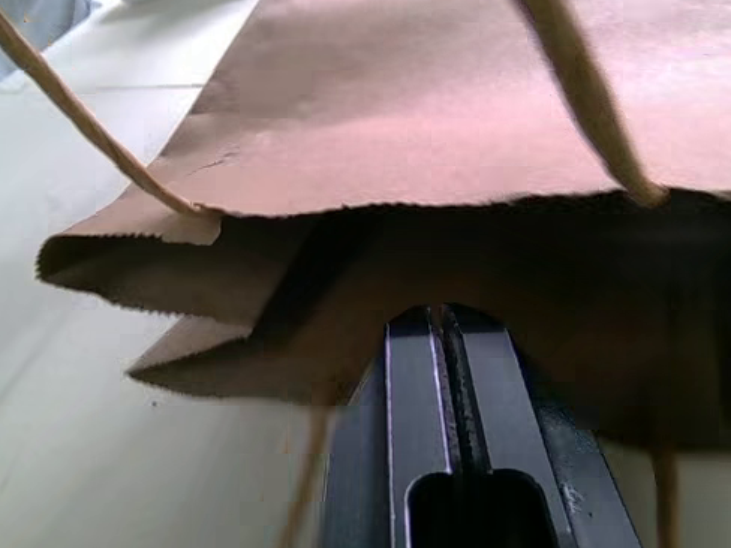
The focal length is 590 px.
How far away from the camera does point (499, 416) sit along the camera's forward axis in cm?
6.7

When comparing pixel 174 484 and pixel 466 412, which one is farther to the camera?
pixel 174 484

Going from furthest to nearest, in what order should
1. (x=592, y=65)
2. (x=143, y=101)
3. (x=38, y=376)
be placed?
(x=143, y=101)
(x=38, y=376)
(x=592, y=65)

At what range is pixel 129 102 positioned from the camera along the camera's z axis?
368 mm

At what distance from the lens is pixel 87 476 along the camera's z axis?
0.172 meters

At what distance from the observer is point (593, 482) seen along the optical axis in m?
0.060

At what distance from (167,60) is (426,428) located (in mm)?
389

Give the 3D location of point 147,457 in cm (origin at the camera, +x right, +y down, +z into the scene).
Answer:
(-6.1, 5.1, 16.7)

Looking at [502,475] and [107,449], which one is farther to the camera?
[107,449]

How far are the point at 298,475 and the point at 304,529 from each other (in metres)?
0.012

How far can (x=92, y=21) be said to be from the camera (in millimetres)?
523

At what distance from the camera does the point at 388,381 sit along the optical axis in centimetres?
7.3

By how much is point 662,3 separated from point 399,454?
14.4 centimetres

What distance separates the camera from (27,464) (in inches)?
7.30

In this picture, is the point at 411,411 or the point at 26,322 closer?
the point at 411,411

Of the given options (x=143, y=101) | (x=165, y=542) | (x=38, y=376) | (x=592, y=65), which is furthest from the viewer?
(x=143, y=101)

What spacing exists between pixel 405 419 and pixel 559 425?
0.68 inches

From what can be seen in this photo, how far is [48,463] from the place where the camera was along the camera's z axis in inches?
7.18

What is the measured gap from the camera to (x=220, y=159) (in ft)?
0.462

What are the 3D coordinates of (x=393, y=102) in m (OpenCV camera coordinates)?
(0.007, -0.044, 0.153)

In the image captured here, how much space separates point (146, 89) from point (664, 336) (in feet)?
1.154

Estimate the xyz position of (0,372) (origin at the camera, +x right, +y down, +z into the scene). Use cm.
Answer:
(-13.7, 3.7, 22.4)

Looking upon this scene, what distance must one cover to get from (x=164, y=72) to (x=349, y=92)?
0.259m
